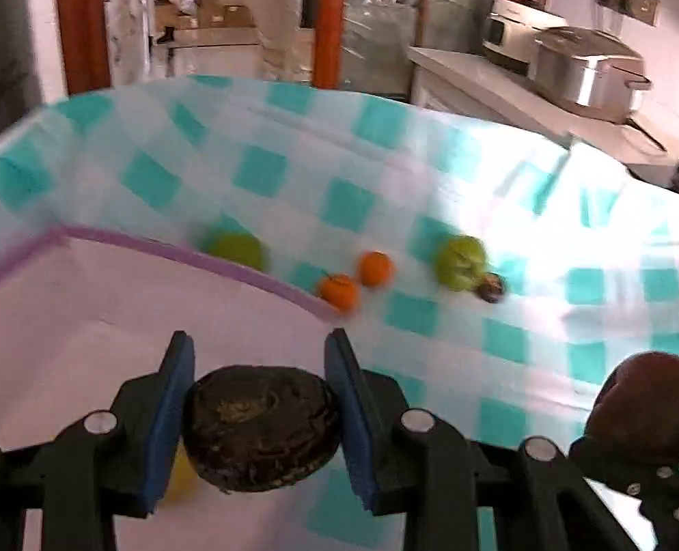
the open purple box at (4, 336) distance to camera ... 263mm.
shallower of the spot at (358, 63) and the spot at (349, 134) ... The spot at (349, 134).
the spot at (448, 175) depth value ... 500mm.
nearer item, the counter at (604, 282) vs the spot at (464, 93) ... The counter at (604, 282).
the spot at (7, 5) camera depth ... 633mm.
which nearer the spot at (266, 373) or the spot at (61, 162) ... The spot at (266, 373).
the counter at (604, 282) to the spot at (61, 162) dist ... 630mm.
